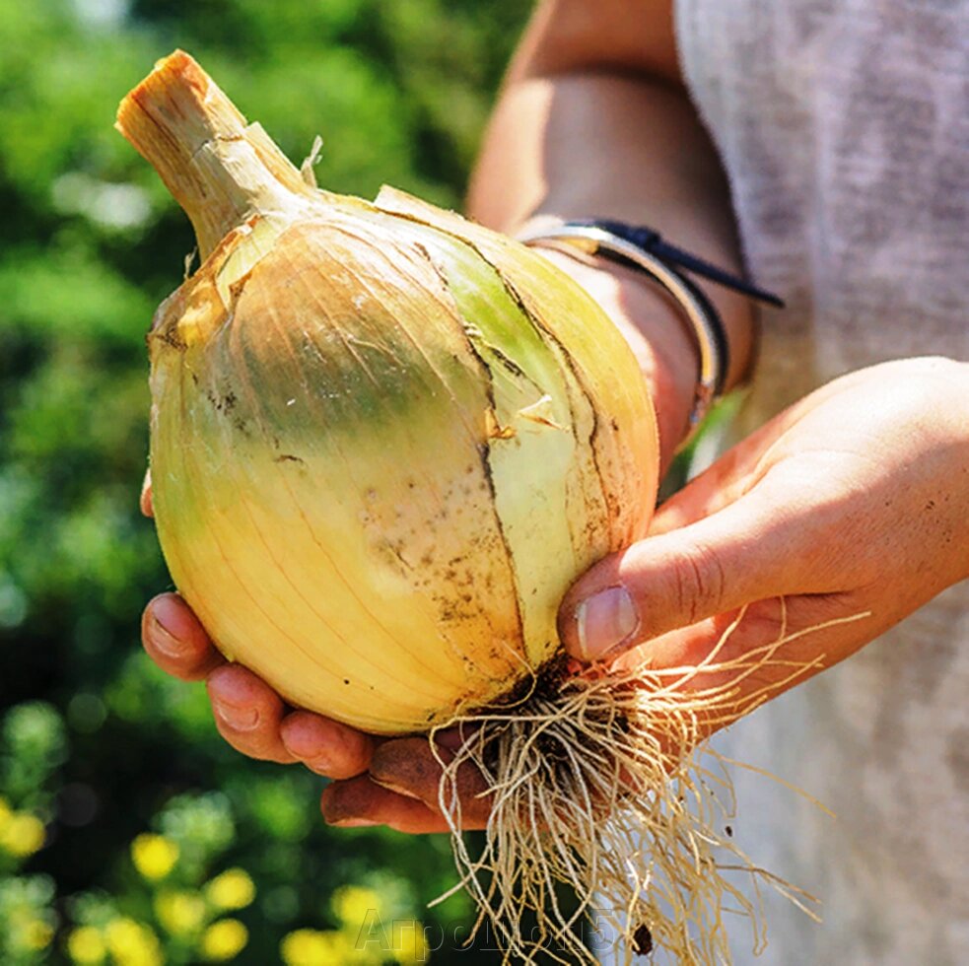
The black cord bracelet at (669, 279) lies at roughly 0.560 m from the camera.
